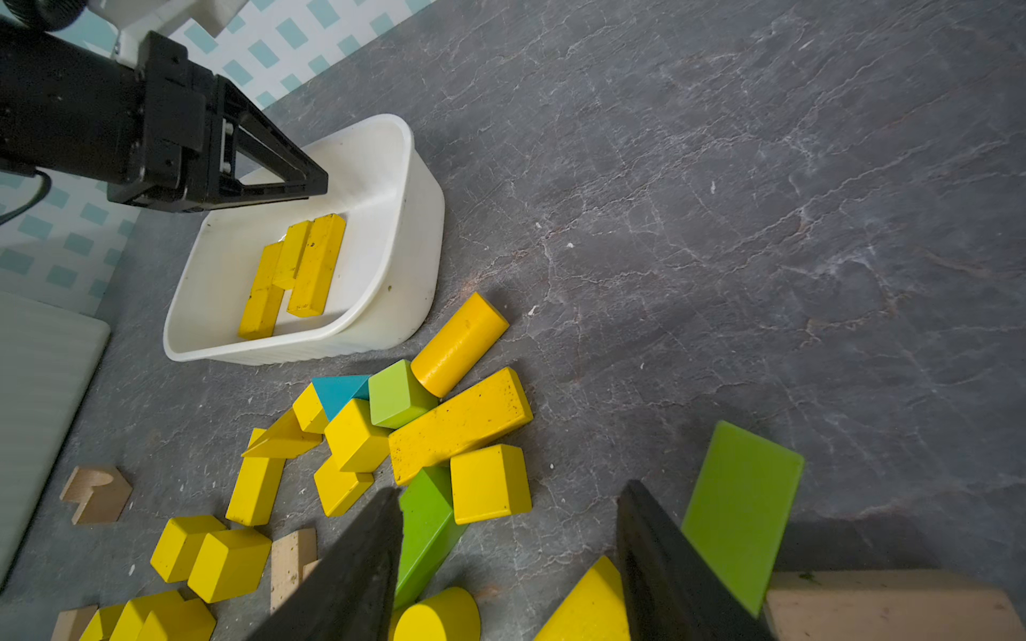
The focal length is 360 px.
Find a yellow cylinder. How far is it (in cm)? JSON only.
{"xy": [475, 326], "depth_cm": 21.6}
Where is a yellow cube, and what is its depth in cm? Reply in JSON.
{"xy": [183, 535], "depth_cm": 25.6}
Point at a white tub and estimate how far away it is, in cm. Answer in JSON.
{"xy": [382, 185], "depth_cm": 32.5}
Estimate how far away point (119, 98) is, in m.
0.181
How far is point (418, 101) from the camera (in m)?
0.375
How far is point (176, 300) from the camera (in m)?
0.308
